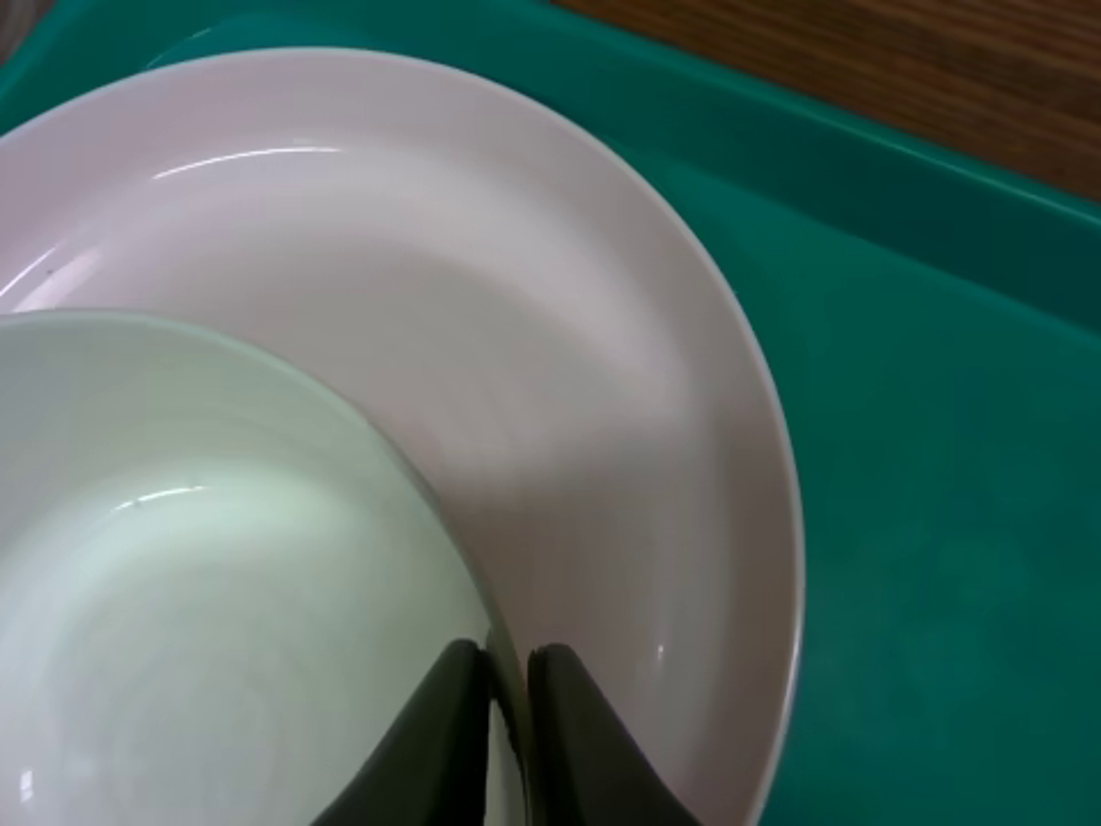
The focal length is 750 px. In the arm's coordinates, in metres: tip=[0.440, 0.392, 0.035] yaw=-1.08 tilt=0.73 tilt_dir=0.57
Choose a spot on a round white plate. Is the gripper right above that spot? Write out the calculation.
Round white plate: at (572, 391)
Where the gripper would land: (505, 683)
Gap right in the image ≈ 0.010 m
Gap up in the image ≈ 0.049 m
Image right, in the arm's axes = (cos(yaw), sin(yaw)) = (cos(-1.08), sin(-1.08)) = (0.471, -0.882)
Image up, in the arm's axes = (-sin(yaw), cos(yaw)) = (0.882, 0.471)
Move = gap right × image right + gap up × image up = 0.010 × (0.471, -0.882) + 0.049 × (0.882, 0.471) = (0.048, 0.014) m
Target = tip + move = (0.440, 0.392) + (0.048, 0.014) = (0.488, 0.406) m
Distance to move = √(0.048² + 0.014²) = 0.050 m
Lined up (within 0.02 m)? 0.050 ≥ 0.02, so no
